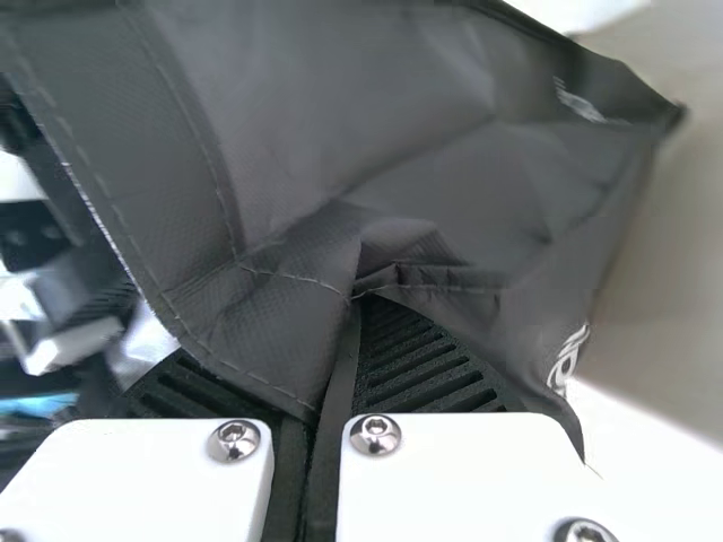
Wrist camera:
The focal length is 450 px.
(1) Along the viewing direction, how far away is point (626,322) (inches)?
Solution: 13.0
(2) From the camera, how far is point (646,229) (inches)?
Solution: 13.3
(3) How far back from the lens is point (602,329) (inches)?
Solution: 13.6
